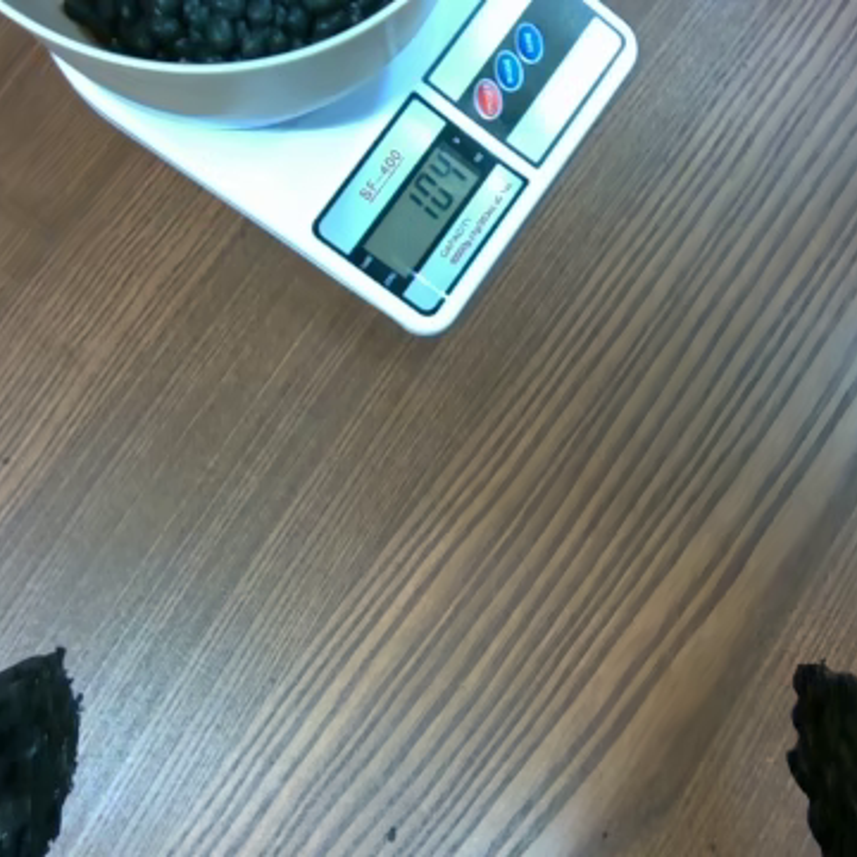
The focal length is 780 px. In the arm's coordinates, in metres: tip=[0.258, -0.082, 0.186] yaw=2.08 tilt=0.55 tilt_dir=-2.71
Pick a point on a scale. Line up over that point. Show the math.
Scale: pixel (393, 182)
Spot straight below the gripper: (426, 570)
Error right in the image ~ -0.014 m
Error up in the image ~ 0.143 m
Image right, in the arm's axes = (cos(yaw), sin(yaw)) = (cos(2.08), sin(2.08)) = (-0.487, 0.873)
Image up, in the arm's axes = (-sin(yaw), cos(yaw)) = (-0.873, -0.487)
Move = error right * image right + error up * image up = -0.014 * (-0.487, 0.873) + 0.143 * (-0.873, -0.487) = (-0.118, -0.082) m
Target = tip + move = (0.258, -0.082) + (-0.118, -0.082) = (0.140, -0.164) m
Length of the move = sqrt((-0.118)**2 + (-0.082)**2) = 0.144 m
Lined up already (within 0.02 m)? 0.144 >= 0.02, so no
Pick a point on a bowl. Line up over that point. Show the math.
Bowl: pixel (246, 94)
Spot straight below the gripper: (426, 570)
Error right in the image ~ -0.054 m
Error up in the image ~ 0.139 m
Image right, in the arm's axes = (cos(yaw), sin(yaw)) = (cos(2.08), sin(2.08)) = (-0.487, 0.873)
Image up, in the arm's axes = (-sin(yaw), cos(yaw)) = (-0.873, -0.487)
Move = error right * image right + error up * image up = -0.054 * (-0.487, 0.873) + 0.139 * (-0.873, -0.487) = (-0.095, -0.115) m
Target = tip + move = (0.258, -0.082) + (-0.095, -0.115) = (0.163, -0.197) m
Length of the move = sqrt((-0.095)**2 + (-0.115)**2) = 0.149 m
Lined up already (within 0.02 m)? 0.149 >= 0.02, so no
